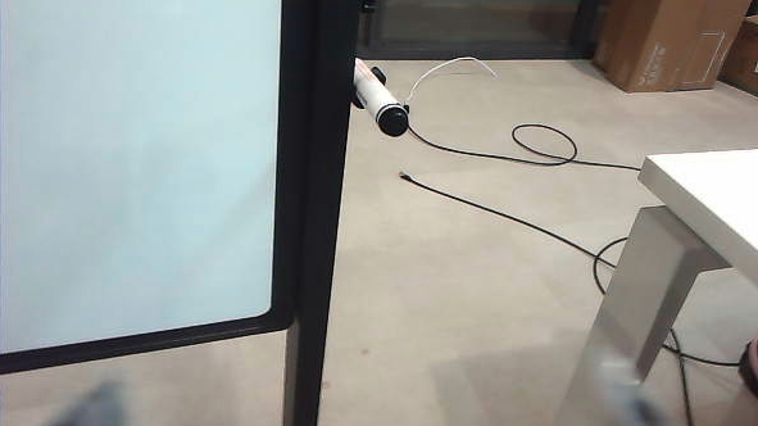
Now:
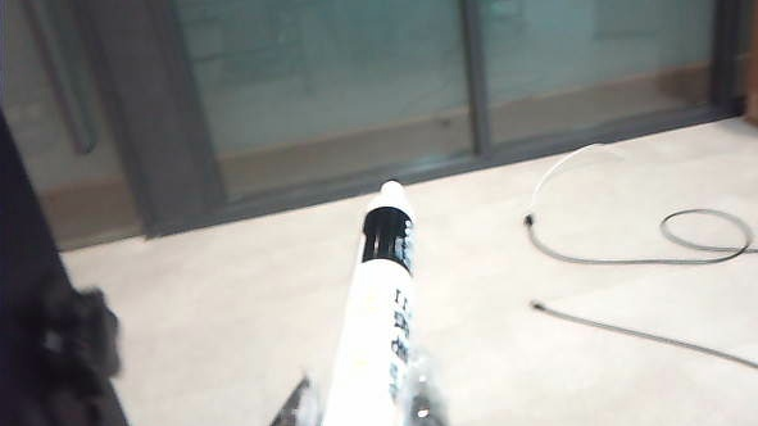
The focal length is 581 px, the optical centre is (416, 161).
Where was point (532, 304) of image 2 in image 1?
[400, 175]
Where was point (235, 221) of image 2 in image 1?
hidden
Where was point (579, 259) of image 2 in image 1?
[442, 148]
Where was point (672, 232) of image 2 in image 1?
[519, 139]
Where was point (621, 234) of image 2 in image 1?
[479, 134]
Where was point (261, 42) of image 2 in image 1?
out of view
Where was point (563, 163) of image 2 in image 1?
[440, 69]
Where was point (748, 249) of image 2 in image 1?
[573, 160]
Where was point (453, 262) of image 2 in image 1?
hidden
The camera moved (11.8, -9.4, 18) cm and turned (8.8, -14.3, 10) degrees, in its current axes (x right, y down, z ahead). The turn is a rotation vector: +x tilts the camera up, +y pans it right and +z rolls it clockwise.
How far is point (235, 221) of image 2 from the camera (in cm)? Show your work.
Match in image 1: hidden, so can't triangulate
Estimated depth: about 217.6 cm
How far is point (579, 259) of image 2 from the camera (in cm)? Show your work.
Match in image 1: (442, 148)
Lens distortion: small
Without the rotation = (442, 148) rotated by (-8.8, 14.3, -10) degrees = (598, 221)
Parallax in y = 221 - 259 = -38 px
Pixels from centre = 221 - 161 = 60 px
Depth = (focal length * move down - pixels from centre * move ahead) / parallax = (581 * (-9.4) - 60 * 18) / (-38) = (-5461.4 - 1080) / (-38) = -6541.4 / (-38) = 172.1 cm
